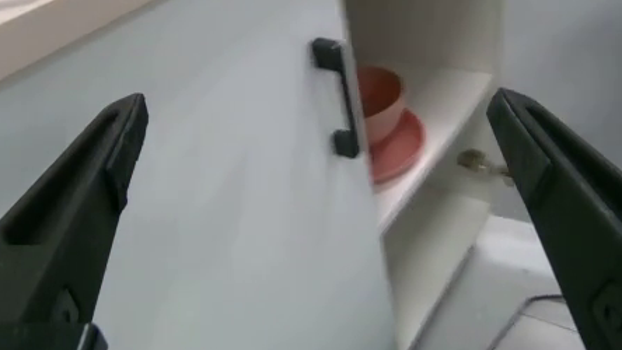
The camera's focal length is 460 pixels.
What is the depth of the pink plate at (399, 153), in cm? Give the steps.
Real size ~ 5.0 cm
Edge pixels: (385, 140), (412, 165)
Apparent size = sqrt((412 - 385)**2 + (165 - 140)**2) = 37 px
Depth = focal length * real size / apparent size = 460 * 5.0 / 37 = 62.2 cm
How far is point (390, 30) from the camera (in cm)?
78.3
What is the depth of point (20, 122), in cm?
18.5
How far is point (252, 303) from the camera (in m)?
0.332
